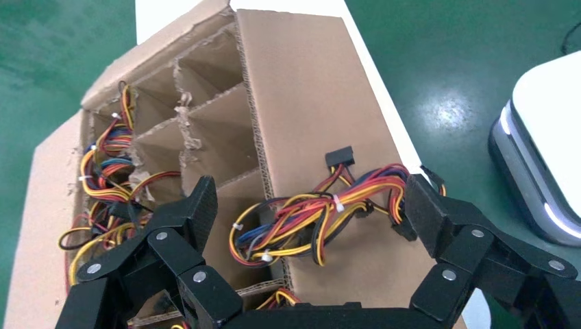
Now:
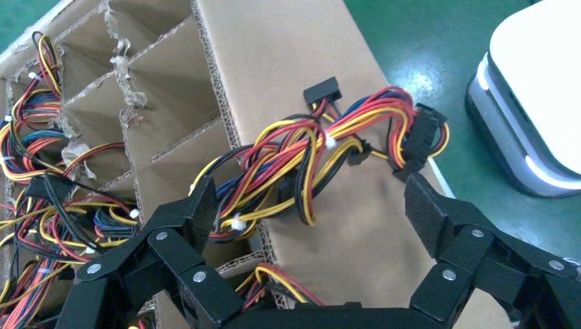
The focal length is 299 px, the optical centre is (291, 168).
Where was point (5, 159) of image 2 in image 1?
[86, 177]
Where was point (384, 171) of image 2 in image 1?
[384, 224]
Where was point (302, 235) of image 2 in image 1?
[314, 272]
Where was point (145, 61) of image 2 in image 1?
[202, 112]
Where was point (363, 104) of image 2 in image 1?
[368, 179]
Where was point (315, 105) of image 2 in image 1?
[333, 169]
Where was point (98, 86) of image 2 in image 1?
[163, 128]
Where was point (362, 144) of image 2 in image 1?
[366, 205]
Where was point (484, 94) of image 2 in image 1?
[506, 138]
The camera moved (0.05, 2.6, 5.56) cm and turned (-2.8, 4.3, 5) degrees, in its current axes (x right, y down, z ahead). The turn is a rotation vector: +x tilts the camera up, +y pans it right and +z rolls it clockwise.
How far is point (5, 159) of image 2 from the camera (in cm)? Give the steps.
Same point in image 1: (86, 177)
Lens distortion: small
Without the rotation = (86, 177) rotated by (2.8, -4.3, -5) degrees = (53, 182)
Disparity in x = 53 - 5 = 48 px
Pixels from centre = 53 - 291 = -238 px
Depth = (focal length × move right - pixels from centre × move ahead) / disparity = (299 × 0.05 - (-238) × 5.56) / 48 = (14.95 - (-1323.28)) / 48 = 1338.23 / 48 = 27.9 cm
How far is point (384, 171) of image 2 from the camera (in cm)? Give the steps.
Same point in image 1: (384, 224)
Lens distortion: small
Without the rotation = (384, 224) rotated by (2.8, -4.3, -5) degrees = (363, 201)
Disparity in y = 201 - 171 = 30 px
Pixels from centre = 201 - 168 = 33 px
Depth = (focal length × move down - pixels from centre × move ahead) / disparity = (299 × 2.6 - 33 × 5.56) / 30 = (777.4 - 183.48) / 30 = 593.92 / 30 = 19.8 cm
